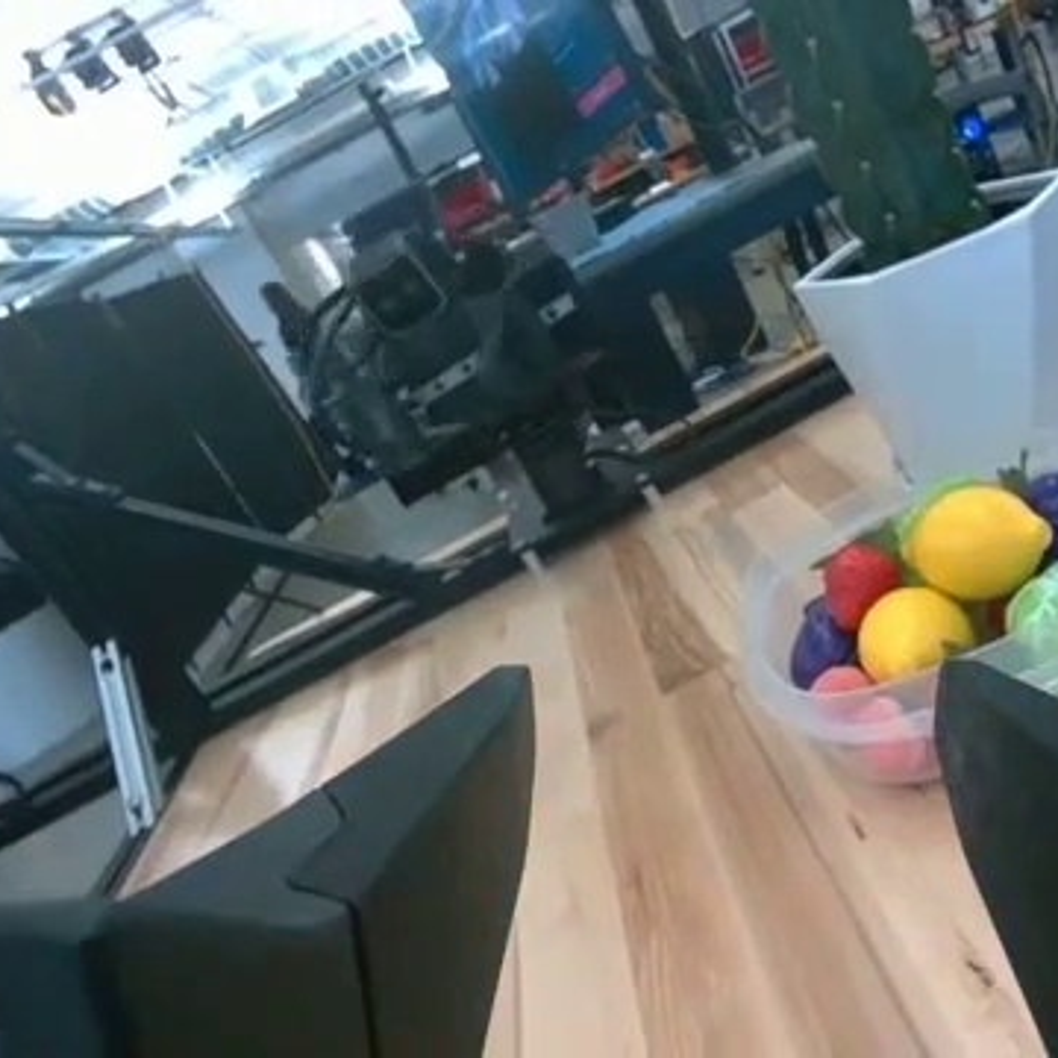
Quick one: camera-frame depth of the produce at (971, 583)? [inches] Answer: 13.9 inches
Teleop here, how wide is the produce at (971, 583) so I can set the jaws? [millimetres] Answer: 45 millimetres
